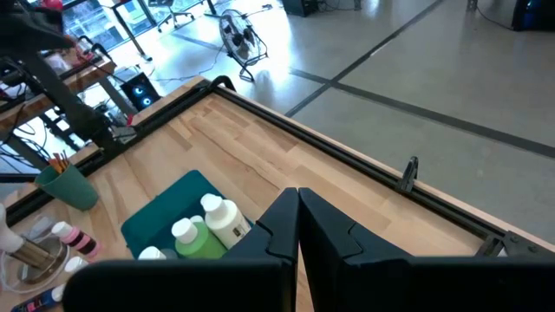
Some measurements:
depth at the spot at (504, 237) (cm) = 37.7
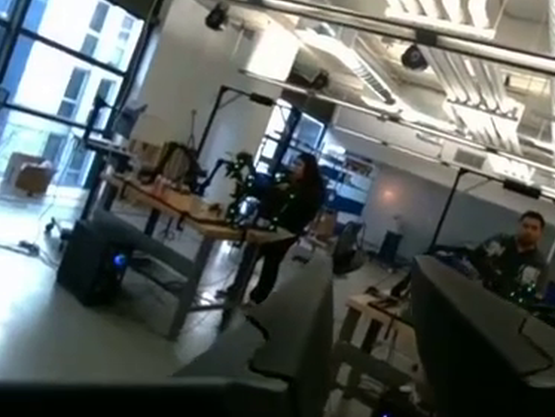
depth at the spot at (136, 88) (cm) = 567.9
